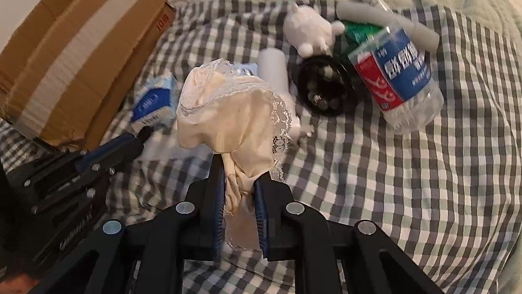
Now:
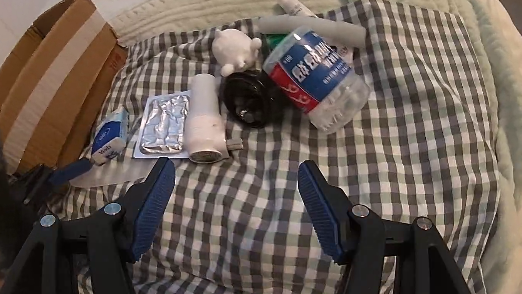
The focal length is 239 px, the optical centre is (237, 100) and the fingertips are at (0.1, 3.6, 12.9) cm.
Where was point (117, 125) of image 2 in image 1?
[166, 93]
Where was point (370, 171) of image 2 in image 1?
[431, 177]
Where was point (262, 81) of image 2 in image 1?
[347, 69]
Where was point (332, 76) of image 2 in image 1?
[419, 79]
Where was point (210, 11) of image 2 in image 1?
out of view
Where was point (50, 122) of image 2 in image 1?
[85, 81]
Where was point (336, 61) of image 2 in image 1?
[423, 64]
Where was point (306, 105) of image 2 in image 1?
[389, 103]
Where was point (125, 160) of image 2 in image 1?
[172, 133]
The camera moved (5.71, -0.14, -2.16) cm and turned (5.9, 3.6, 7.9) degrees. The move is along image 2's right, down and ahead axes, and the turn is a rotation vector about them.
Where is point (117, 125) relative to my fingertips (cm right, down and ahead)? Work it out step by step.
In image 1: (166, 93)
Lens distortion: too large to triangulate
Depth ≈ 26.5 cm
Right of the camera ≈ -14.6 cm
Down from the camera ≈ 3.1 cm
From the fingertips = (right, down, depth) - fingertips = (-14.6, 3.1, 26.5) - (0.1, 3.6, 12.9) = (-14.7, -0.5, 13.6) cm
If I closed now, would that point be between the fingertips? no
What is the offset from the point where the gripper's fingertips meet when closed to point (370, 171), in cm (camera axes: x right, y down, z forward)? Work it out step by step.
In image 1: (431, 177)
Lens distortion: too large to triangulate
Depth ≈ 17.7 cm
Right of the camera ≈ 11.5 cm
Down from the camera ≈ 6.2 cm
From the fingertips = (right, down, depth) - fingertips = (11.5, 6.2, 17.7) - (0.1, 3.6, 12.9) = (11.4, 2.6, 4.8) cm
If I closed now, would that point be between the fingertips? no
